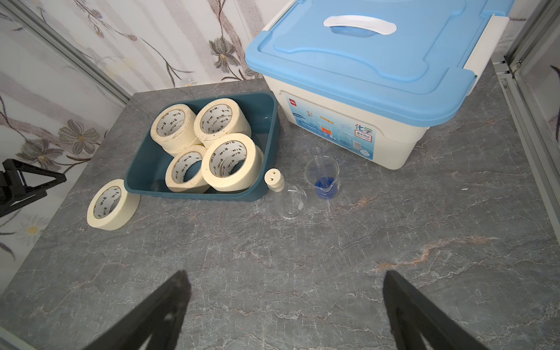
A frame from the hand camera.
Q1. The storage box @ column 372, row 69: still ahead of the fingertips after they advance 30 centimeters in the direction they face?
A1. No

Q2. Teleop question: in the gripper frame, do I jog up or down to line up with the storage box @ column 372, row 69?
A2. Move the gripper up.

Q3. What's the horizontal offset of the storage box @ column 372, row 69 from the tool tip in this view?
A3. About 11.1 centimeters to the right, I think.

